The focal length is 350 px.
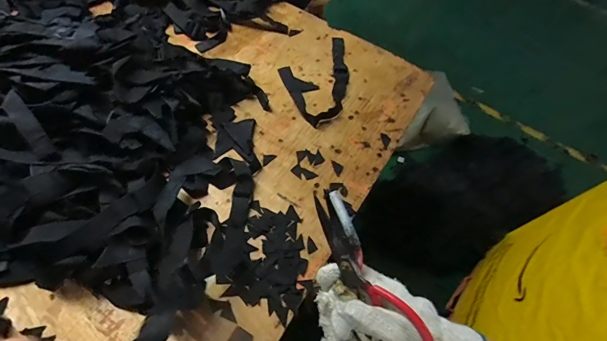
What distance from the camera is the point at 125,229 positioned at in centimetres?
42.0

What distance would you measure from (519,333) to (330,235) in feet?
2.216

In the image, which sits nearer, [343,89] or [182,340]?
[182,340]

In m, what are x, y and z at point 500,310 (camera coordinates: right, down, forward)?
(0.484, 0.350, 0.893)

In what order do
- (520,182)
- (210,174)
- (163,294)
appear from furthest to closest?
1. (520,182)
2. (210,174)
3. (163,294)

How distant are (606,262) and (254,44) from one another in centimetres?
77.5

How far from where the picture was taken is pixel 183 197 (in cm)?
53.3

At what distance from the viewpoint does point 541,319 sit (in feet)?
2.456

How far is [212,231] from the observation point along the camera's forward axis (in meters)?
0.505

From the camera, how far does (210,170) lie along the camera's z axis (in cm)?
53.6

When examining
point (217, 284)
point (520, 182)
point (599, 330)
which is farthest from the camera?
point (520, 182)

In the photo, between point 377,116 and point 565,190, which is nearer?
point 377,116

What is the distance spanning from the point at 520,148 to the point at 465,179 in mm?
332

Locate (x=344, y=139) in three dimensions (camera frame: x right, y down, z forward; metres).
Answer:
(0.071, -0.054, 0.638)

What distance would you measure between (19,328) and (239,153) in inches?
15.21

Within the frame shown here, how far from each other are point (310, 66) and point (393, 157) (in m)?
0.847

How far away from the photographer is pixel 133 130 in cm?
49.9

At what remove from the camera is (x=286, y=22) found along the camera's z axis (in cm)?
78.8

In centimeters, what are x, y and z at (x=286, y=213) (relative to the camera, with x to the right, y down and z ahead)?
(-2.8, 6.8, 54.1)

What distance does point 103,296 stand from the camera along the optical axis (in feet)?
1.444

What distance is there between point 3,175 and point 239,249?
1.111 feet

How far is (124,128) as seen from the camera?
0.494 m

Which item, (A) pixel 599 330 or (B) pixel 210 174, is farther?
(A) pixel 599 330
